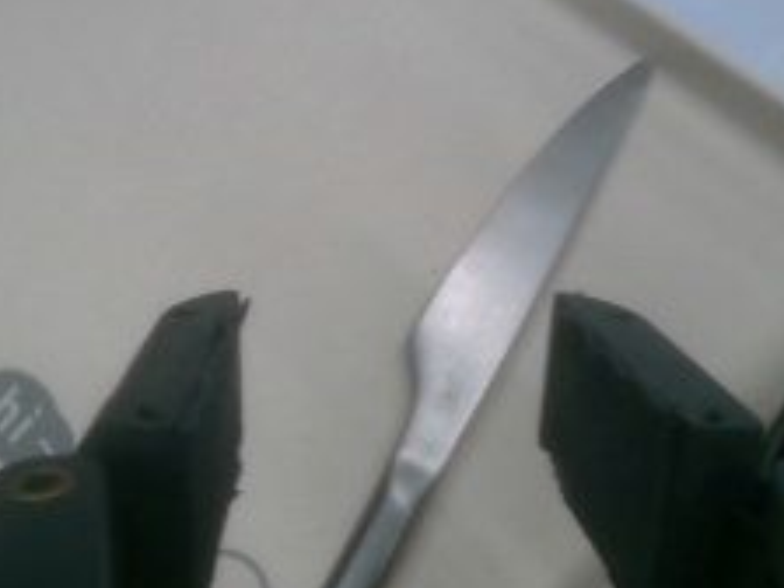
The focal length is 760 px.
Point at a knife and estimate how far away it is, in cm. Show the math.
Position in the image: (477, 309)
Opposite edges: (413, 369), (478, 403)
Size in pixels = √((478 - 413)² + (403 - 369)²) = 73 px
True size ≈ 1.6 cm
Distance = focal length · true size / size in pixels = 760 · 1.6 / 73 = 16.7 cm
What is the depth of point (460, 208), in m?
0.187
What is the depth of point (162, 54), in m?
0.217
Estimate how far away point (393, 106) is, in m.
0.201
